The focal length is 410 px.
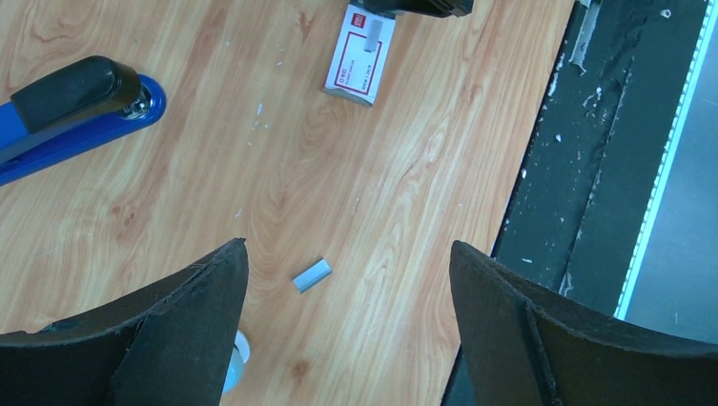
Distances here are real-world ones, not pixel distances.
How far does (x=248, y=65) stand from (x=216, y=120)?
0.157ft

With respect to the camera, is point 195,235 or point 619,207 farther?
point 619,207

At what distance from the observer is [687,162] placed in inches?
14.37

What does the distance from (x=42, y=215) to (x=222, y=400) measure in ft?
0.600

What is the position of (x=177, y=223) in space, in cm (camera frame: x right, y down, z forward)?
(-13.2, 1.5, 29.6)

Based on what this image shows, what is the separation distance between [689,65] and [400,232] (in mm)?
300

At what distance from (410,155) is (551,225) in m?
0.132

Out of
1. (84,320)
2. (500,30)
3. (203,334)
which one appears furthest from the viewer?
(500,30)

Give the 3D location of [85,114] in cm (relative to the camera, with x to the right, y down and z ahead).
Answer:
(-16.4, -5.3, 24.2)

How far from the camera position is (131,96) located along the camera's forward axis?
0.251 metres

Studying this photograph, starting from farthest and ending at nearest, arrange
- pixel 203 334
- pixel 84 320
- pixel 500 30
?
pixel 500 30 > pixel 203 334 > pixel 84 320

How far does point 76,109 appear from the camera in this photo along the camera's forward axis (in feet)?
0.765

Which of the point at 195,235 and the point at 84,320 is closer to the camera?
the point at 84,320

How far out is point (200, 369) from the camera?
10.1 centimetres

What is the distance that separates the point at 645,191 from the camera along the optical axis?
0.355 m

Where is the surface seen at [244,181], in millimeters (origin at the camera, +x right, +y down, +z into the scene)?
(-85, -16, 305)

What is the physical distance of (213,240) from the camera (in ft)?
0.984

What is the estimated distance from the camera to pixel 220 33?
0.303 m

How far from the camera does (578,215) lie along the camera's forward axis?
13.60 inches

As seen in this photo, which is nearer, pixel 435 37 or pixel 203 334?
pixel 203 334

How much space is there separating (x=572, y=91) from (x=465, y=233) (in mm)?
154

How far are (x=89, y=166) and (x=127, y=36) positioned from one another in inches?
3.84

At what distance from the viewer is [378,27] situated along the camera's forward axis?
1.020ft
